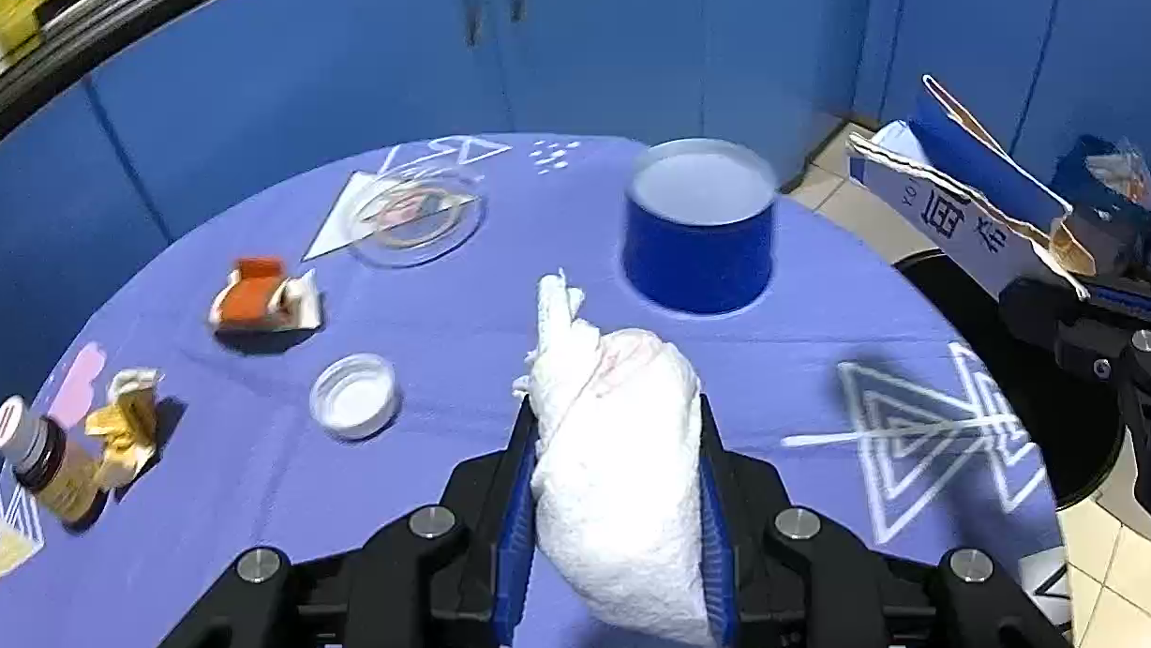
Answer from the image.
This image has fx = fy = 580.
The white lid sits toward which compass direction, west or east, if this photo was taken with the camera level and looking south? east
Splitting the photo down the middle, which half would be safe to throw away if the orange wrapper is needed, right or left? right
